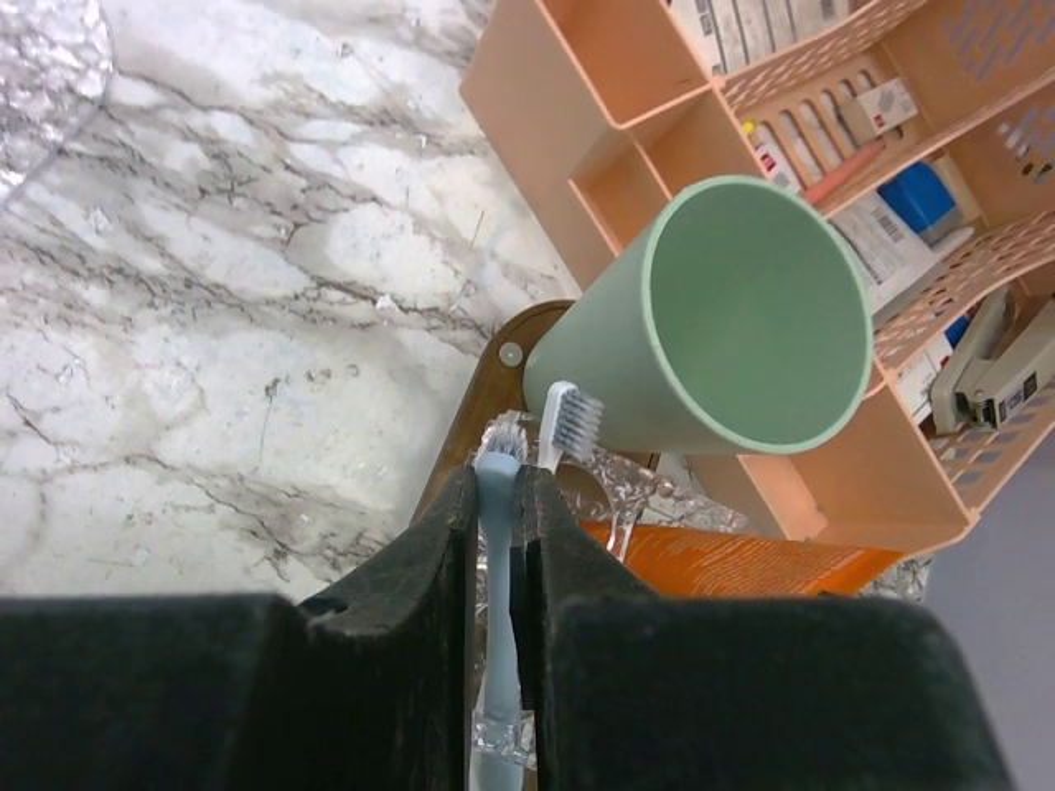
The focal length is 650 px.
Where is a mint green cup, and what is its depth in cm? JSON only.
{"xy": [719, 338], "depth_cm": 26.1}
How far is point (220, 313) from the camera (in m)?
0.281
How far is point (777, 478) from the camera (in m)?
0.375
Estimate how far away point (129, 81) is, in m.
0.283
